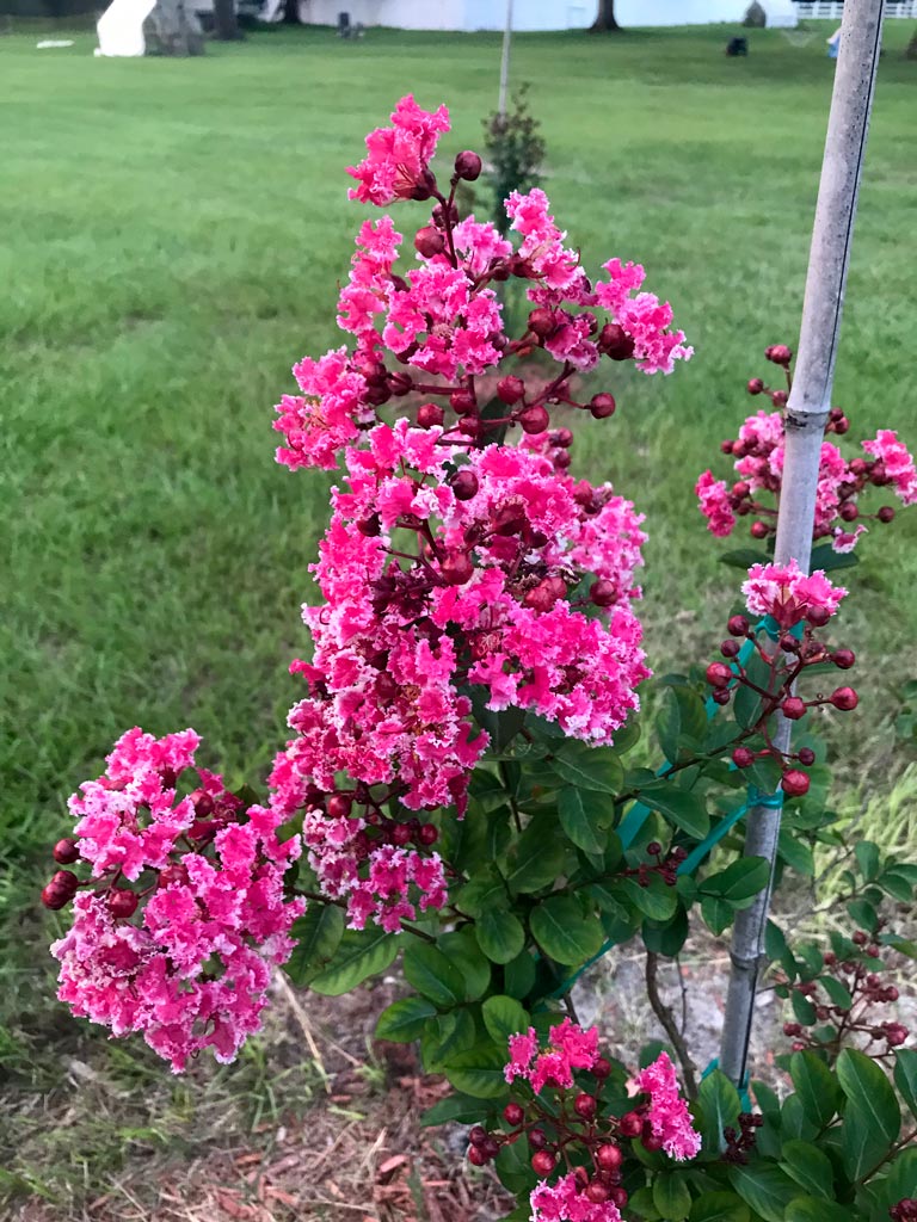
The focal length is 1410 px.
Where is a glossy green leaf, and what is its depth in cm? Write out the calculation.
Location: (356, 961)
Edge pixels: (314, 991), (406, 934)
Size in the image = √((406 − 314)² + (991 − 934)²) = 108 px
Real size ≈ 5.4 cm
Depth = focal length × real size / size in the image = 1410 × 5.4 / 108 = 70.5 cm
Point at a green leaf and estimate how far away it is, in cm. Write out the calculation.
Location: (869, 1092)
Edge pixels: (844, 1050), (897, 1137)
Size in the image = √((897 − 844)² + (1137 − 1050)²) = 102 px
Real size ≈ 4.4 cm
Depth = focal length × real size / size in the image = 1410 × 4.4 / 102 = 60.8 cm
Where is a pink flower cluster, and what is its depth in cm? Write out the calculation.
Location: (447, 643)
Edge pixels: (321, 884), (542, 460)
Size in the image = √((542 − 321)² + (884 − 460)²) = 478 px
Real size ≈ 20.4 cm
Depth = focal length × real size / size in the image = 1410 × 20.4 / 478 = 60.2 cm
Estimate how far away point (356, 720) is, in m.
0.625
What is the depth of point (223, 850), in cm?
64.3
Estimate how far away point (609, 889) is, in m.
0.716
